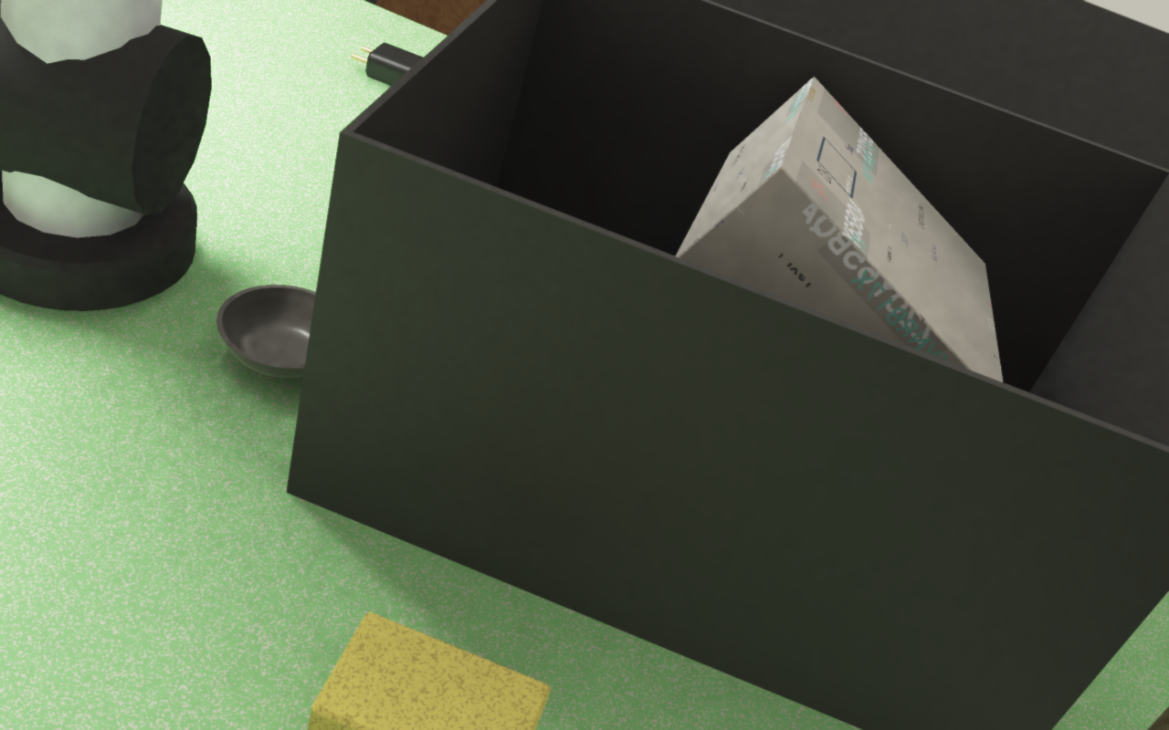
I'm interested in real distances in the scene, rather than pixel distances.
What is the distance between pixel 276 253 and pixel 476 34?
0.24 meters

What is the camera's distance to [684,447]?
55.4cm

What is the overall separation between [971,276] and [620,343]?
0.27 meters

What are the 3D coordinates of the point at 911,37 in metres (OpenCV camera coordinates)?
(1.073, -1.073, 3.981)

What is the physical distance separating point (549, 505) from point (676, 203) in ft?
0.97

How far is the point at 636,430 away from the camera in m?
0.56

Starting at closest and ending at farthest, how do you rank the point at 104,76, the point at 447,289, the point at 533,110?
the point at 447,289 < the point at 104,76 < the point at 533,110

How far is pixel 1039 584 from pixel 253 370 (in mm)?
442

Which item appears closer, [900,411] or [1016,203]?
[900,411]

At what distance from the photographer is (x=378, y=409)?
0.59 metres

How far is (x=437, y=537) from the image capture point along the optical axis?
63.2 centimetres

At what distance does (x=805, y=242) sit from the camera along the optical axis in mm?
564

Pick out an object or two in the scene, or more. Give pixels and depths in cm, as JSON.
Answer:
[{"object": "bowl", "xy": [268, 328], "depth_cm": 73.7}, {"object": "charger", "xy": [387, 62], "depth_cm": 100.6}]

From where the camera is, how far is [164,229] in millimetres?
736

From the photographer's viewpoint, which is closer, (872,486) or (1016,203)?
(872,486)

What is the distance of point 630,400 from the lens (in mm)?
547

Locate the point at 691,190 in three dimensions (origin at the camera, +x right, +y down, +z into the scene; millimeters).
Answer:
(72, -117, 812)

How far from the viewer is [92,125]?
2.120 feet
